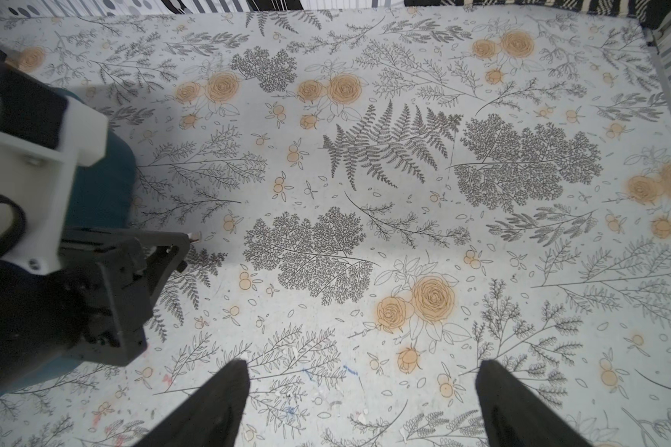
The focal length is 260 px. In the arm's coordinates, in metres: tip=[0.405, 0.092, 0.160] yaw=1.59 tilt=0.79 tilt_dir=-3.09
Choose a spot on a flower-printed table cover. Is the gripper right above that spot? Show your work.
Flower-printed table cover: at (425, 173)
Going straight down, the gripper lands at: (368, 343)
Offset right in the image: about 0.060 m
Offset up in the image: about 0.155 m
Image right, in the arm's axes = (cos(yaw), sin(yaw)) = (cos(1.59), sin(1.59)) = (-0.019, 1.000)
Image up, in the arm's axes = (-sin(yaw), cos(yaw)) = (-1.000, -0.019)
Move = offset right * image right + offset up * image up = 0.060 * (-0.019, 1.000) + 0.155 * (-1.000, -0.019) = (-0.156, 0.057) m
Target = tip + move = (0.405, 0.092) + (-0.156, 0.057) = (0.249, 0.149) m
Distance to move = sqrt((-0.156)^2 + 0.057^2) = 0.166 m
Lined up (within 0.02 m)? 0.166 >= 0.02, so no
